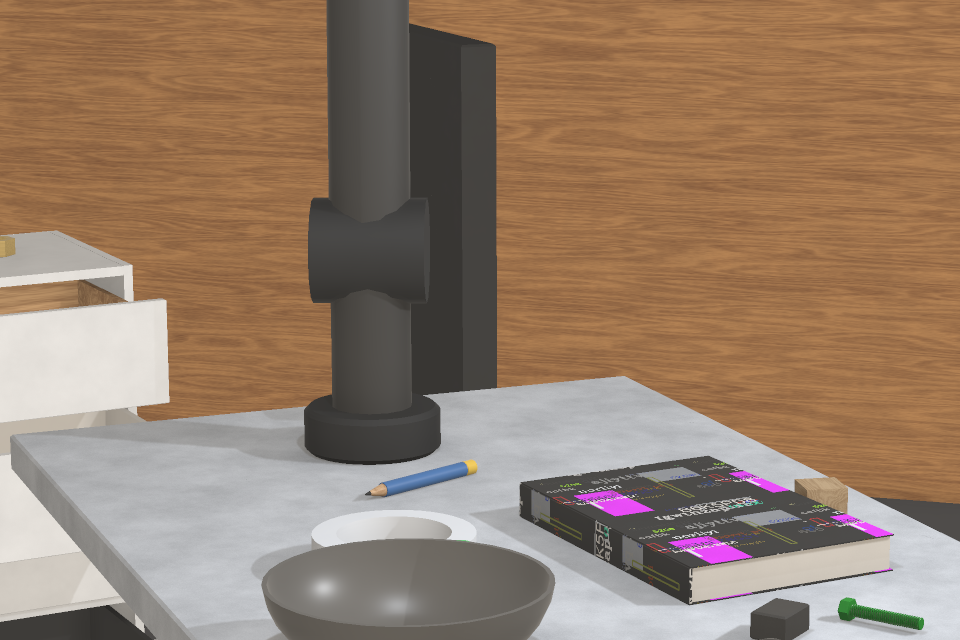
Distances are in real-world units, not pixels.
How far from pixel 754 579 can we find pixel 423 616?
222mm

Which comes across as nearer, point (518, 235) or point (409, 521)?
point (409, 521)

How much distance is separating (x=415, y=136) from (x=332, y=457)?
8.803 ft

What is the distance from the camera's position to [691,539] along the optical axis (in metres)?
1.68

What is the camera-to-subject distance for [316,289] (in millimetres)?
1960

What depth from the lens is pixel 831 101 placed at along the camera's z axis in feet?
15.14

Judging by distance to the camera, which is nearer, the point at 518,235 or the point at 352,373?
the point at 352,373

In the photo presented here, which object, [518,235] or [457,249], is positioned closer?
[457,249]

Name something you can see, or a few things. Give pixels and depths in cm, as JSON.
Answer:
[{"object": "block", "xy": [779, 620], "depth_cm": 155.2}, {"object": "book", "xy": [704, 529], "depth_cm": 170.6}]

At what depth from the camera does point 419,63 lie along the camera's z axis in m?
4.57

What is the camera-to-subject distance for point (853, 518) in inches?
68.10

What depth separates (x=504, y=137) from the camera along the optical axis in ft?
15.77

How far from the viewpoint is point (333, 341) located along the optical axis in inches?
78.24

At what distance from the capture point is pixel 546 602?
1.49m

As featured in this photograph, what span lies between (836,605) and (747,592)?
0.06 m

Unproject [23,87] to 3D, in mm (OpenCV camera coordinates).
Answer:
(-892, -454, 5080)

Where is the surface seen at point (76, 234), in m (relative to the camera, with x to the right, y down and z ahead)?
(-0.793, -0.168, 5.108)

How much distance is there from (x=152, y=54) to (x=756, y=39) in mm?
1175
